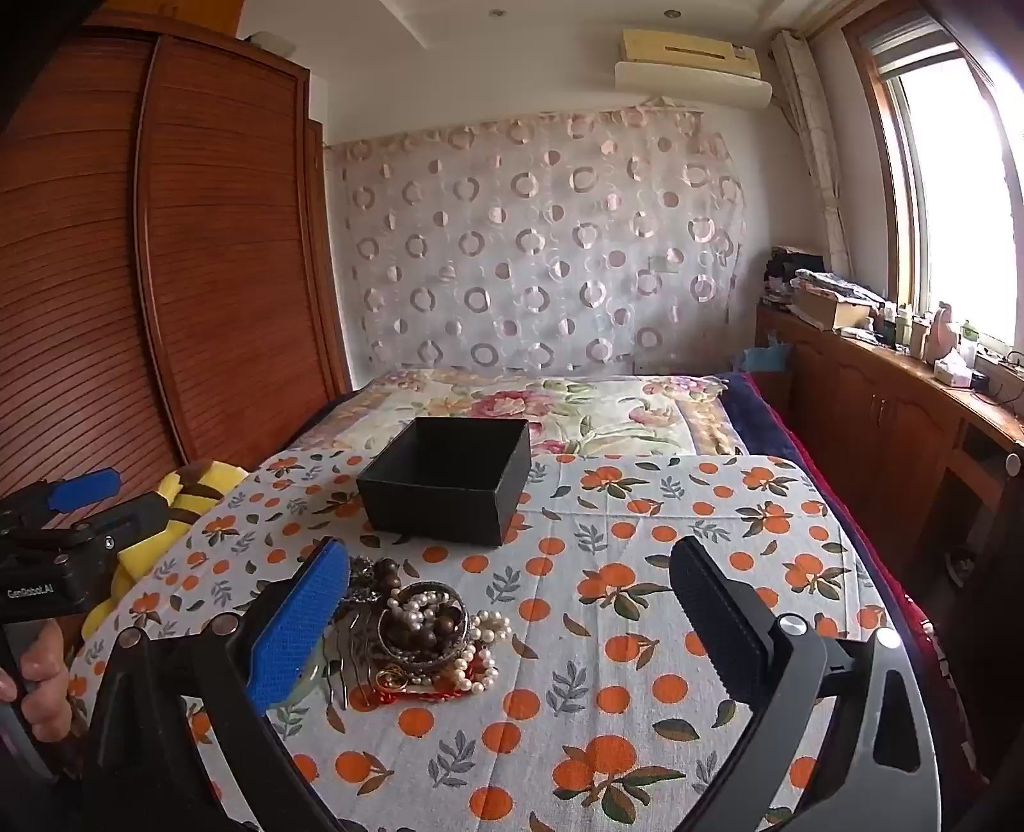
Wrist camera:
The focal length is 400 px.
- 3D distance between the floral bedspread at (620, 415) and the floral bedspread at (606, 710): 1.041 m
